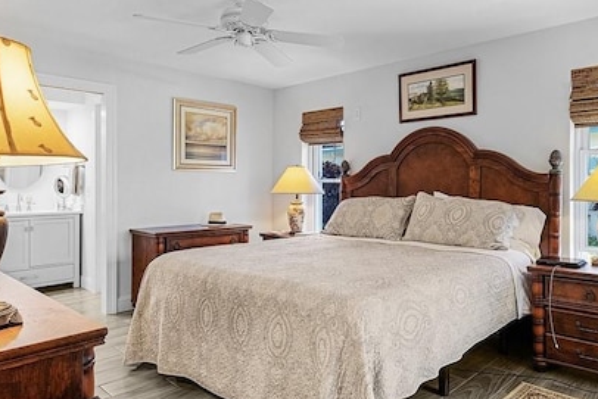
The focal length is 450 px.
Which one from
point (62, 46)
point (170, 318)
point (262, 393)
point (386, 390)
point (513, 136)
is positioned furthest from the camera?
point (62, 46)

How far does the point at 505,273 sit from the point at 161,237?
3.06 metres

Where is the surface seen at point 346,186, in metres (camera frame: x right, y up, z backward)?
(0.54, 0.15, -4.84)

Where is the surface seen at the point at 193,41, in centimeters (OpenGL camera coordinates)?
(-88, 137, -407)

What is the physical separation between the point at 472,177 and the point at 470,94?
74cm

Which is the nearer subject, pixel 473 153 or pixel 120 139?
pixel 473 153

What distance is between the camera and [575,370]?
2772 mm

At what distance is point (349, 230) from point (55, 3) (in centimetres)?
273

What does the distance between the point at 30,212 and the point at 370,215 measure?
408 centimetres

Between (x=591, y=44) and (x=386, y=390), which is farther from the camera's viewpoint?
(x=591, y=44)

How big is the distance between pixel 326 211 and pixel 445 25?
106 inches

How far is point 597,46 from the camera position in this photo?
119 inches

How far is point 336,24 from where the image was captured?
11.3ft

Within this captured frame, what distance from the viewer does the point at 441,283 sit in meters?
2.25

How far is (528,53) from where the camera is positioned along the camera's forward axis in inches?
134

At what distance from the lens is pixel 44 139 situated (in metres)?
1.09

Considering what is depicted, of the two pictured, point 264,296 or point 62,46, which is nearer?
point 264,296

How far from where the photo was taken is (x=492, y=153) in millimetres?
3607

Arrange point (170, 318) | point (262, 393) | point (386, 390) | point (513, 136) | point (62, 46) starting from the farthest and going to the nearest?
point (62, 46), point (513, 136), point (170, 318), point (262, 393), point (386, 390)

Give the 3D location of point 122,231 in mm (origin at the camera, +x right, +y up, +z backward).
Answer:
(-1673, -309, -4752)

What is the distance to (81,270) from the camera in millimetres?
6022

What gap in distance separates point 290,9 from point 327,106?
2062 millimetres

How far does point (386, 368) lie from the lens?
1.83 m
